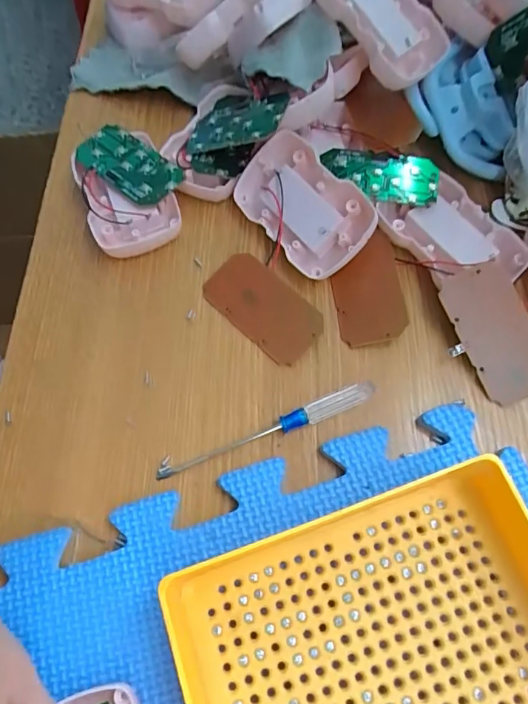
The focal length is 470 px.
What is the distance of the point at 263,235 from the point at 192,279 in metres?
0.052

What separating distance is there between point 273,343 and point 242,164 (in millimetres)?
117

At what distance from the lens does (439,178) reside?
11.67 inches

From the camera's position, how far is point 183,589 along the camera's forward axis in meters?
0.201

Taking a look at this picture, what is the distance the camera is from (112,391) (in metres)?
0.269

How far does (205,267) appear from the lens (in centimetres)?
29.4

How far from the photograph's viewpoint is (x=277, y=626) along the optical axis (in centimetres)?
19.6

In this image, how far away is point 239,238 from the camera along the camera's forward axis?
304mm

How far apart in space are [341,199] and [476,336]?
0.109 m

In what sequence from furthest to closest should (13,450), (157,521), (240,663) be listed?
(13,450) → (157,521) → (240,663)

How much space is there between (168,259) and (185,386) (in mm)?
88

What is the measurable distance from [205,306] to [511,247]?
185mm

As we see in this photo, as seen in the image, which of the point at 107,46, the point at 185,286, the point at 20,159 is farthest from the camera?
the point at 20,159

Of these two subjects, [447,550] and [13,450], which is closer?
[447,550]

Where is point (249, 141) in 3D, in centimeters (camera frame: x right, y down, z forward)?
(-0.9, -12.7, 28.8)

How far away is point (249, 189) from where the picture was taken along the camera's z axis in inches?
11.95

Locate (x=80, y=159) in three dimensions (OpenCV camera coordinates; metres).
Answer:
(-0.120, -0.125, 0.311)

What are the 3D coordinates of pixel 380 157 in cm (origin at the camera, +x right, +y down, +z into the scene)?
(7.3, -12.2, 30.1)

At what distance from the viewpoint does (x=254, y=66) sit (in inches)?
11.72

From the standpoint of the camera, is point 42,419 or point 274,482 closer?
point 274,482

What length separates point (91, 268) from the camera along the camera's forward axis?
30.0 centimetres

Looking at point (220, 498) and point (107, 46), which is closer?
point (220, 498)

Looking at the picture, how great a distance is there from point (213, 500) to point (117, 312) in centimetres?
12.8
